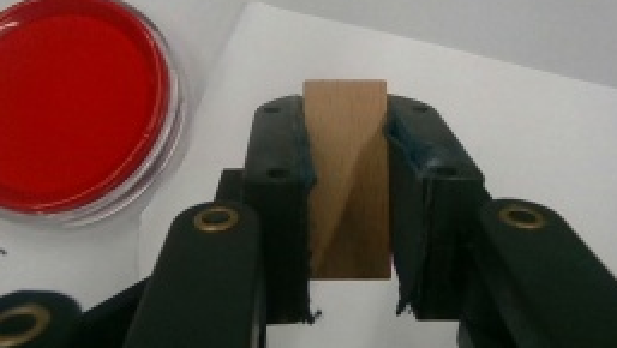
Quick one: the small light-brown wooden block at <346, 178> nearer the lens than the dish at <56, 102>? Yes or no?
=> Yes.
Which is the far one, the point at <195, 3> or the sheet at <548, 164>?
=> point at <195, 3>
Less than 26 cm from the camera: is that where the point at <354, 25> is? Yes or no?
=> Yes.
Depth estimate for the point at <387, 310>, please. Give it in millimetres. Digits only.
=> 155
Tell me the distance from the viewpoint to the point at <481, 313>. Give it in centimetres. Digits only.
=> 7.9
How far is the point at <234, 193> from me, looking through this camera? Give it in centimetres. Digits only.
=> 9.3
